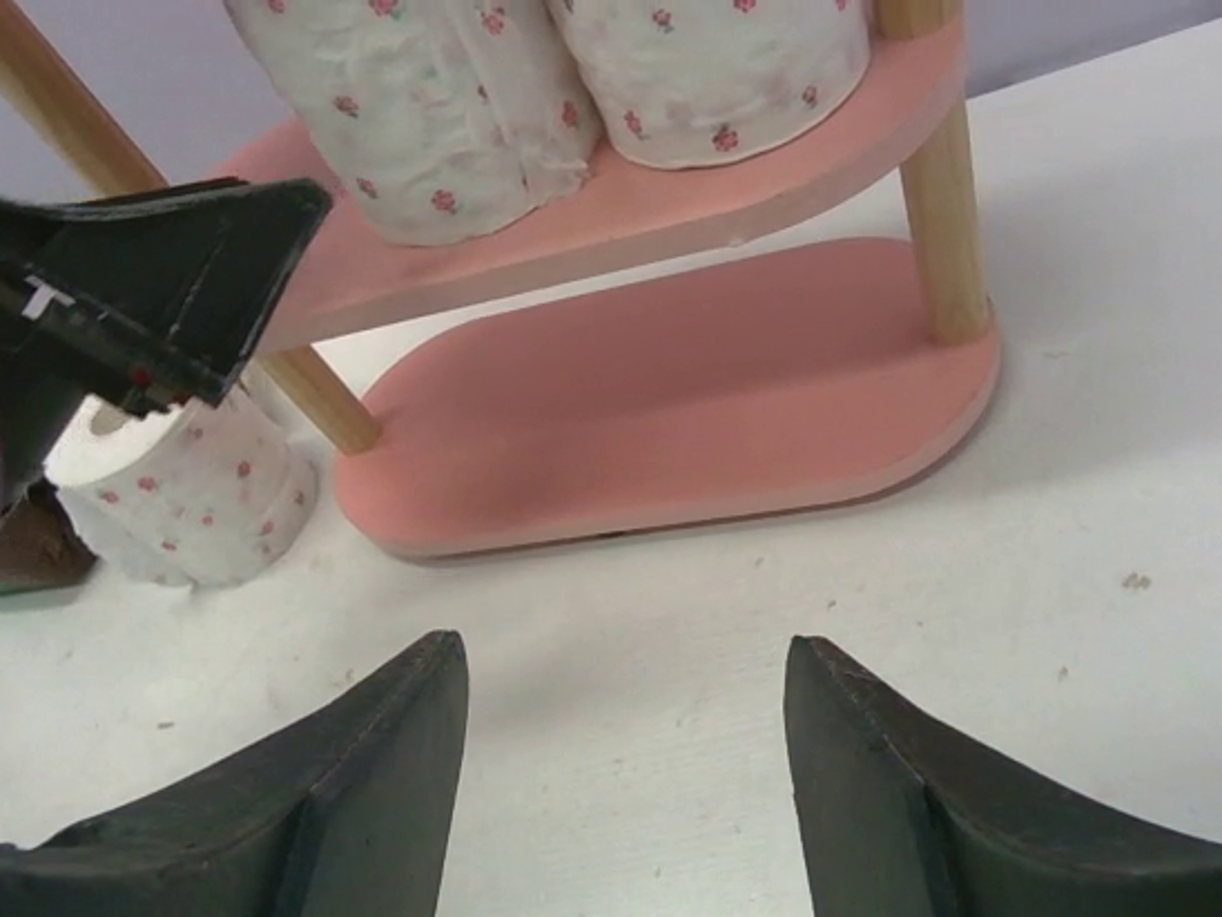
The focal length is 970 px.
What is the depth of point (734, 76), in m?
0.326
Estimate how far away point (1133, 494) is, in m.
0.436
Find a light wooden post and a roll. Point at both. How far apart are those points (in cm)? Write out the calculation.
Light wooden post: pixel (88, 134), depth ~ 43.1 cm
Roll: pixel (716, 76), depth ~ 32.5 cm
Difference in the image plane ~ 27.6 cm
Depth difference = 43.1 - 32.5 = 10.6 cm
Total distance = sqrt(difference in the image plane**2 + depth difference**2) = sqrt(27.6**2 + 10.6**2) = 29.6 cm
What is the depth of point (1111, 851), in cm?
6.7
